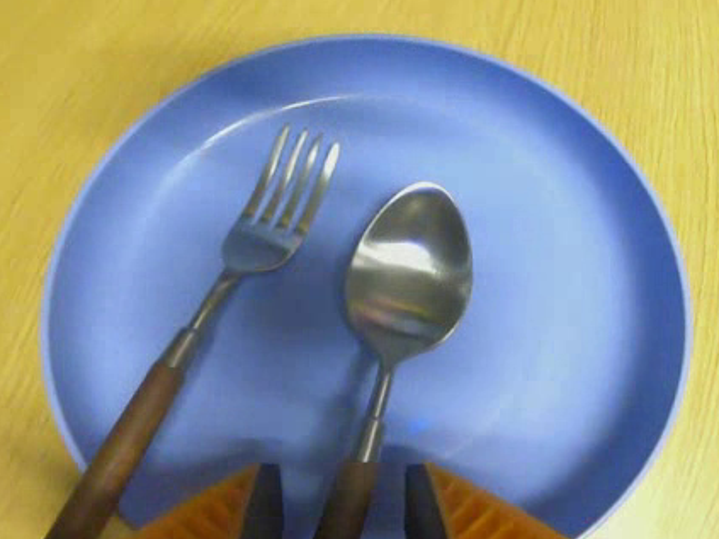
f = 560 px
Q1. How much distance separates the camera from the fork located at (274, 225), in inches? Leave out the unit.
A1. 7.6

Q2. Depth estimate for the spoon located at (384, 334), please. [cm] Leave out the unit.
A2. 17.2

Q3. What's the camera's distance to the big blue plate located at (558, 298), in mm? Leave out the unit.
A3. 180

